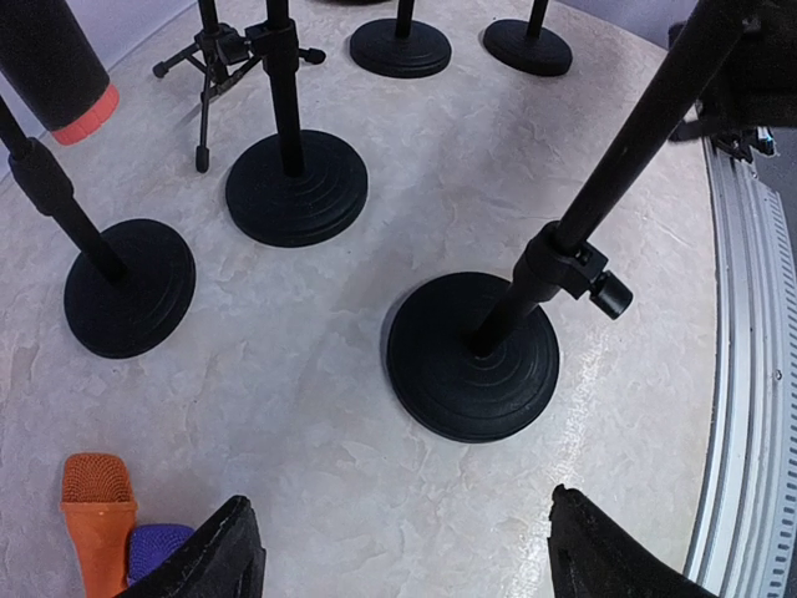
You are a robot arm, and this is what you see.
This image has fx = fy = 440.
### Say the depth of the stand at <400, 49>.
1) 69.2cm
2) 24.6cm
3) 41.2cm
3)

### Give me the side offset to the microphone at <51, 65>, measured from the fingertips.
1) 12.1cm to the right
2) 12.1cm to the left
2)

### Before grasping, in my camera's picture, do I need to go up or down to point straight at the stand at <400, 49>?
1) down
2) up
2)

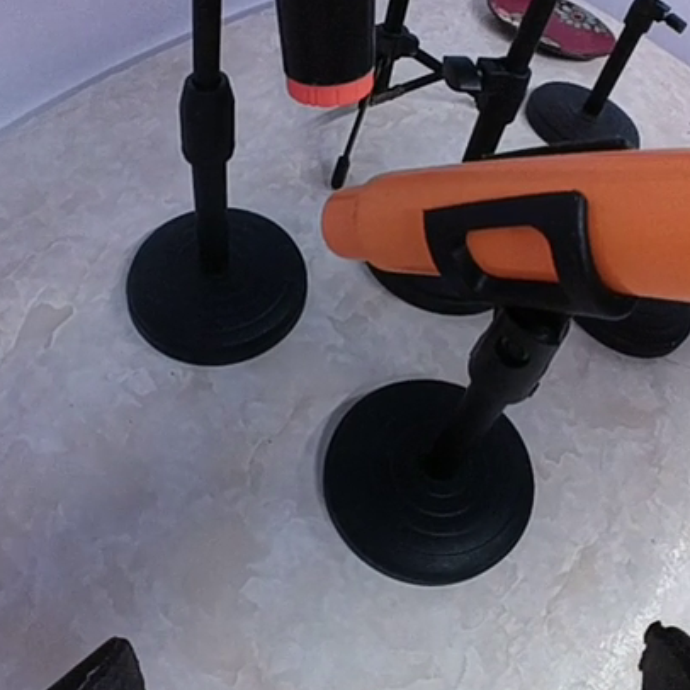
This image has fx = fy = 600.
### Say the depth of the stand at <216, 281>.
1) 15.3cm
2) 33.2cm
2)

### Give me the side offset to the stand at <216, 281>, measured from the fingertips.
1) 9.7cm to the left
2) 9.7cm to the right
1)

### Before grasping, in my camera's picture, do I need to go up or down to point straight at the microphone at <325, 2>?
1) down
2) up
2)

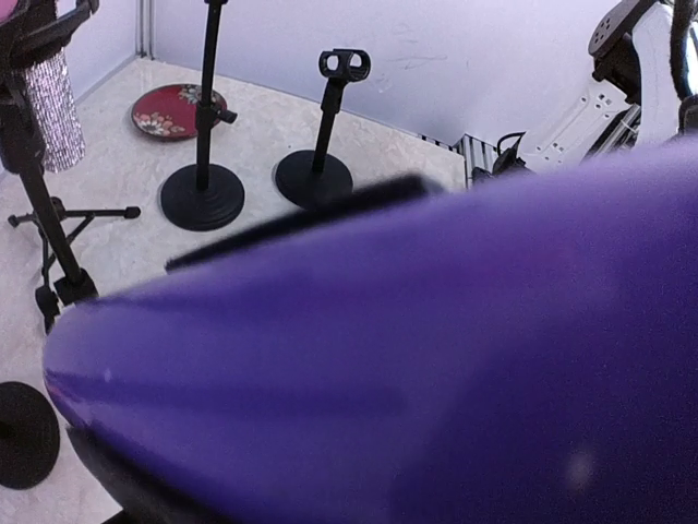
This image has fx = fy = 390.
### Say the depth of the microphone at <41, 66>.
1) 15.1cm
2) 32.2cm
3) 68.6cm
1)

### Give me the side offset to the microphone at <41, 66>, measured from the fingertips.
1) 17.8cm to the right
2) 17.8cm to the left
2)

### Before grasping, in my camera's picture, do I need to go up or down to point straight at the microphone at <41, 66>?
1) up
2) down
1)

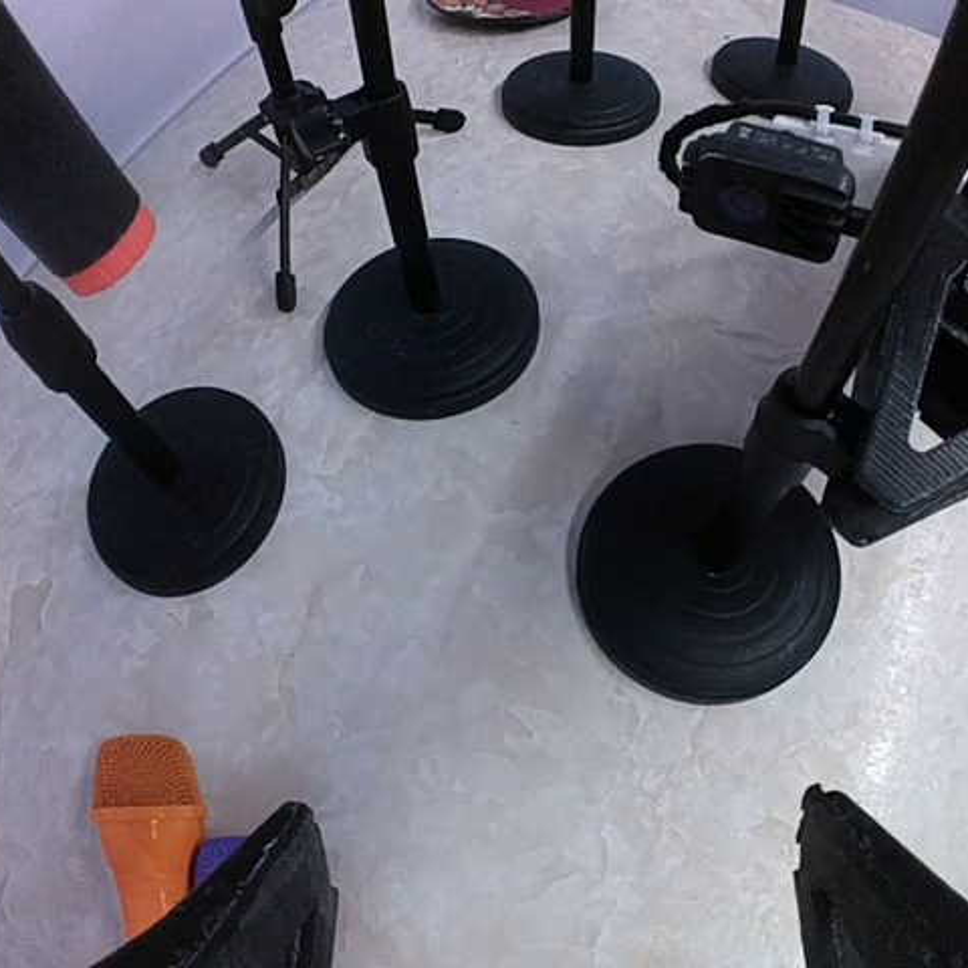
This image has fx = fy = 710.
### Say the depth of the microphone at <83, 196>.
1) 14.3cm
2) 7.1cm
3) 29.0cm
1)

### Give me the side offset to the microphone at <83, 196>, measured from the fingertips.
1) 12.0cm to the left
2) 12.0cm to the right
1)

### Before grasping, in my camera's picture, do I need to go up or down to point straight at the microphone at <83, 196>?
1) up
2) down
1)

